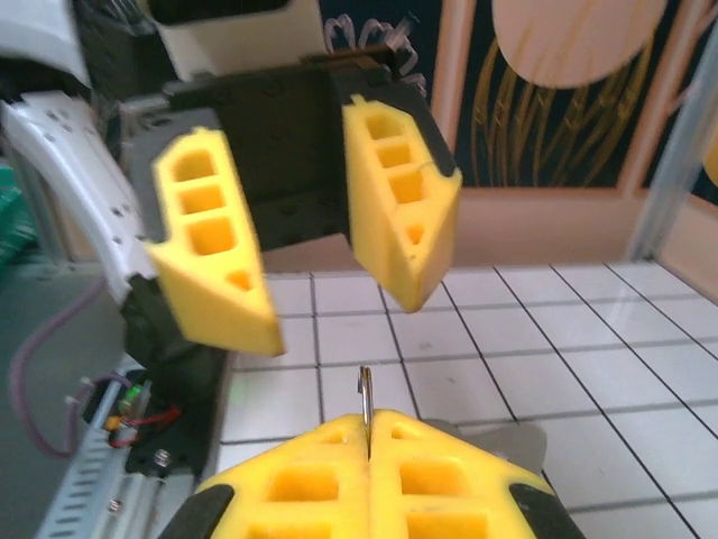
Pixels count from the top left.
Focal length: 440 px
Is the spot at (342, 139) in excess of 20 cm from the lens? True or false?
false
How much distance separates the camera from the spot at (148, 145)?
12.3 cm
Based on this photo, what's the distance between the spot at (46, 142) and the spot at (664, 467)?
63.8 cm
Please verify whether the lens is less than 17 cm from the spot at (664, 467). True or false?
false
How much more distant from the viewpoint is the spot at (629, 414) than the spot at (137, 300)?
10.0 cm
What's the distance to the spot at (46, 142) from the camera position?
38.0 cm
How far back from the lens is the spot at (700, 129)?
70.8 cm
